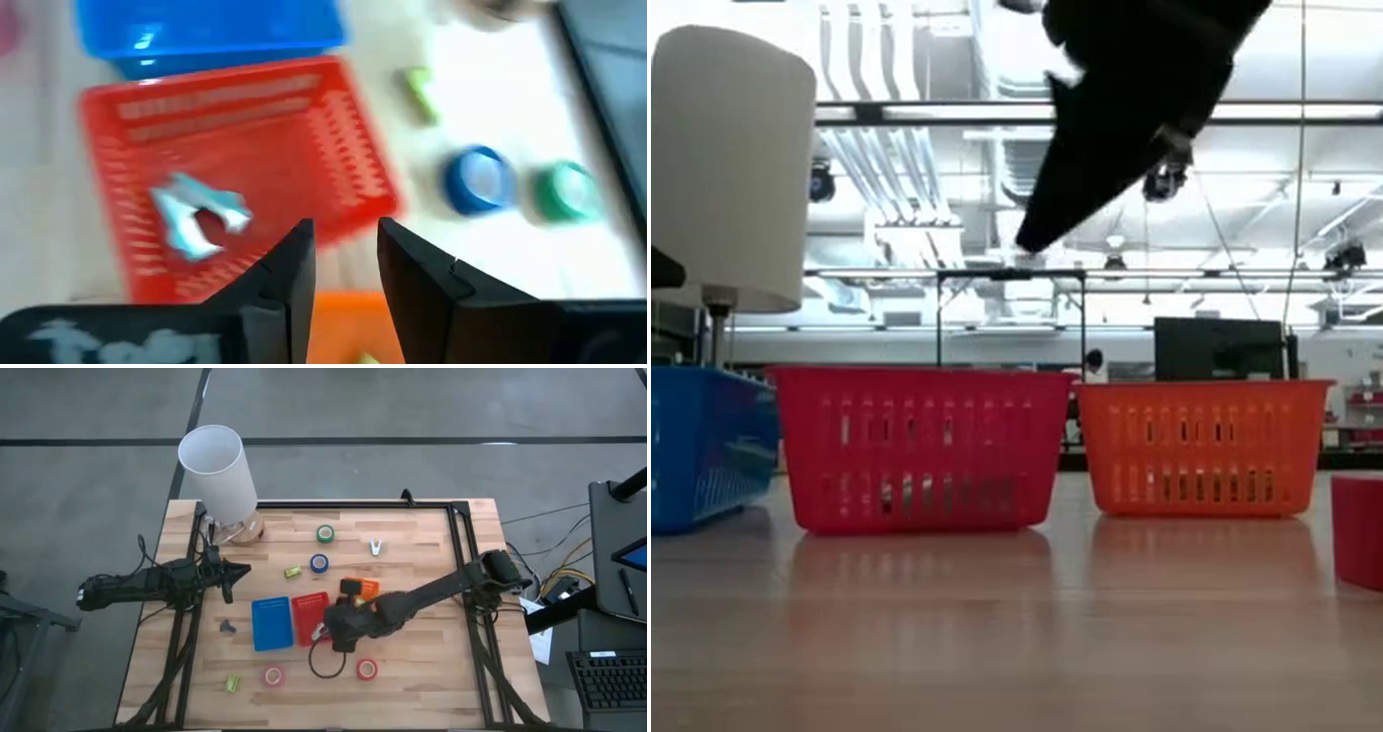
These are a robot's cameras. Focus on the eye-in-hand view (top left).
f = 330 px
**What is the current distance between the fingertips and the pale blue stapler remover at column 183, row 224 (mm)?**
approximately 131 millimetres

